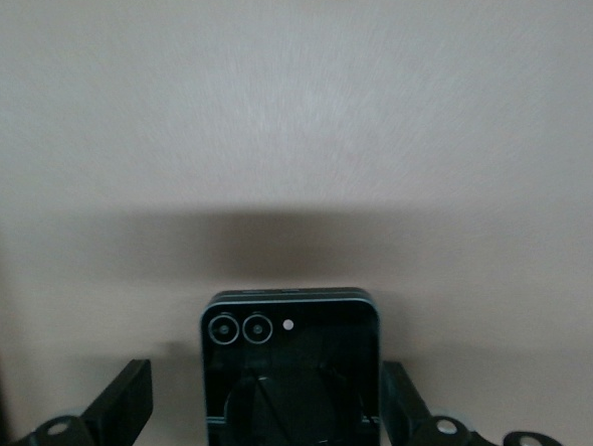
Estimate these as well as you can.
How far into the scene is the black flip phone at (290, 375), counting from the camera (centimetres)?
About 14.2 cm.

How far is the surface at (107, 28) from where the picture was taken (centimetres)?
About 15.0 cm.

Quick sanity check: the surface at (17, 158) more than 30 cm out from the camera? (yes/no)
No.

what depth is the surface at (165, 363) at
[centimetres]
About 16.8 cm.

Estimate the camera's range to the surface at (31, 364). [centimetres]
About 16.8 cm.

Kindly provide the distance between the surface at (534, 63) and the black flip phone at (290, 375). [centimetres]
About 15.3 cm.

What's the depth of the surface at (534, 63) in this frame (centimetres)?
About 15.4 cm.

